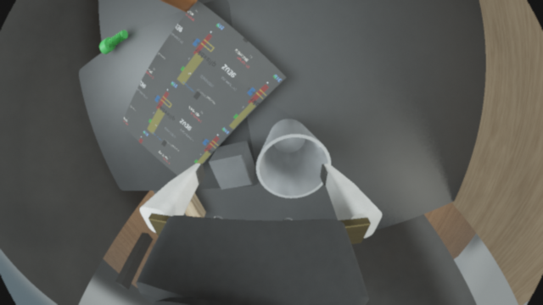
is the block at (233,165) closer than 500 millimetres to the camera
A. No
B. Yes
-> B
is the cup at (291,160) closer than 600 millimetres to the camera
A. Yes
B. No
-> A
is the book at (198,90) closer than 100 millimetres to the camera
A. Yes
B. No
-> B
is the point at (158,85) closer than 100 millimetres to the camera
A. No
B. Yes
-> A
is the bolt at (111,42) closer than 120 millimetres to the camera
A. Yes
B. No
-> B
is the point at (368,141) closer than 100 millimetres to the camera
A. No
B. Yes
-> A
